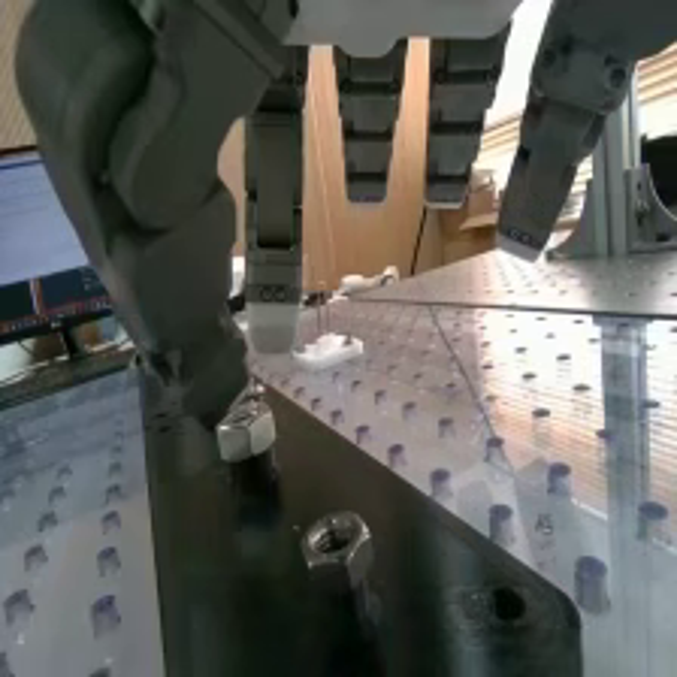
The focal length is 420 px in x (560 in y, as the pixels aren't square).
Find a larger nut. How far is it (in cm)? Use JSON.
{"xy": [336, 548], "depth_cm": 8.3}
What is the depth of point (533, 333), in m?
0.240
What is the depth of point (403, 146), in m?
3.223
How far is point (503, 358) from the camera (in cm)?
21.8
